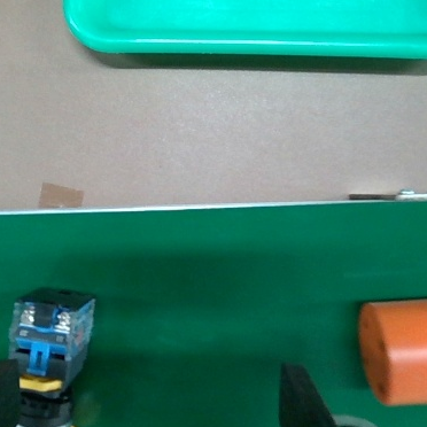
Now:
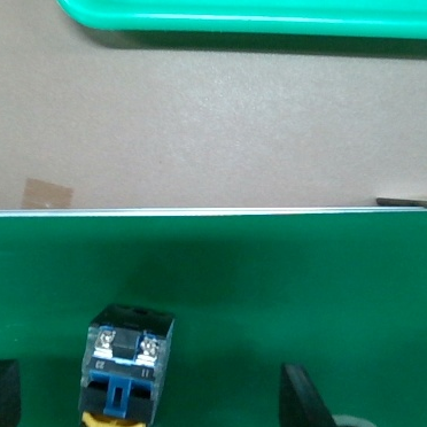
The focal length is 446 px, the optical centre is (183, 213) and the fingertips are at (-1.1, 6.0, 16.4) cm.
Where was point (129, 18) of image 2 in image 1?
[131, 43]
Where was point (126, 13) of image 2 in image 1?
[129, 38]
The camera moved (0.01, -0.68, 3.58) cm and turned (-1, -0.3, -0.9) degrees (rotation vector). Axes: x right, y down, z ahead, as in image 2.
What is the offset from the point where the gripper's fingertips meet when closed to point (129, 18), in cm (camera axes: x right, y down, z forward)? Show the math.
Match in image 1: (131, 43)
Lens distortion: small
Corrected for the turn = (131, 43) rotated by (1, 0.3, 0.9) degrees = (136, 33)
Shift in y = 33 - 18 = 15 px
Pixels from centre = 33 - 213 = -180 px
Depth = (focal length * move down - pixels from centre * move ahead) / shift = (446 * (-0.68) - (-180) * 3.58) / 15 = (-303.28 - (-644.4)) / 15 = 341.12 / 15 = 22.7 cm
Right of the camera = (x - centre x) * depth / focal length = (129 - 183) * 22.7 / 446 = -2.7 cm
Down from the camera = (y - centre y) * depth / focal length = (18 - 213) * 22.7 / 446 = -9.9 cm
From the fingertips = (right, down, depth) - fingertips = (-2.7, -9.9, 22.7) - (-1.1, 6.0, 16.4) = (-1.6, -15.9, 6.3) cm
Would closing now pinch that exact spot? no
